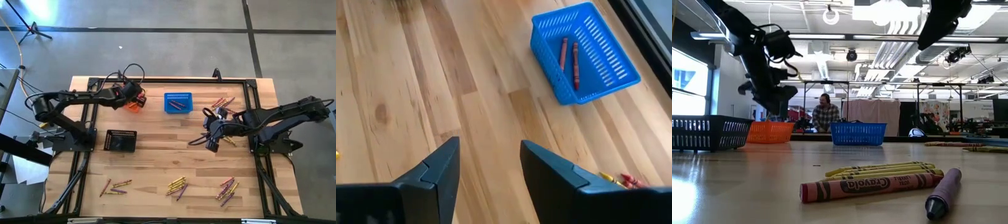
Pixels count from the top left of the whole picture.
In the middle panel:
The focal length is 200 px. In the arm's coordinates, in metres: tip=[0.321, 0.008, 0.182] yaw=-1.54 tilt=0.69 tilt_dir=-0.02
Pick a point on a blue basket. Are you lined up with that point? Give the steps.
Blue basket: pixel (597, 68)
Where the gripper would land if lowered straight down: (479, 168)
Error right in the image ~ 0.204 m
Error up in the image ~ 0.167 m
Image right, in the arm's axes = (cos(yaw), sin(yaw)) = (cos(-1.54), sin(-1.54)) = (0.031, -1.000)
Image up, in the arm's axes = (-sin(yaw), cos(yaw)) = (1.000, 0.031)
Move = error right * image right + error up * image up = 0.204 * (0.031, -1.000) + 0.167 * (1.000, 0.031) = (0.173, -0.199) m
Goal = tip + move = (0.321, 0.008) + (0.173, -0.199) = (0.494, -0.191) m
Distance to move = sqrt(0.173**2 + (-0.199)**2) = 0.264 m
Lined up (within 0.02 m)? 0.264 >= 0.02, so no
